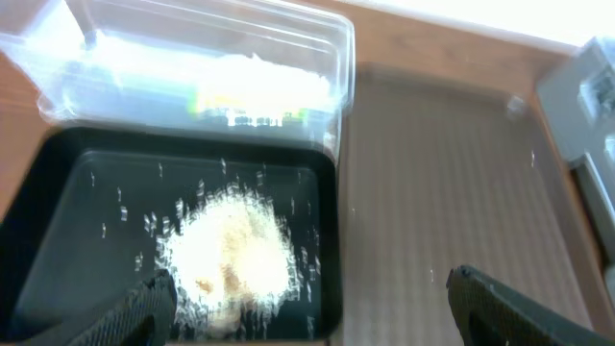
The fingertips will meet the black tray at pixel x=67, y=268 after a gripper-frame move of 0.205 metres left, 0.116 metres down and 0.129 metres forward.
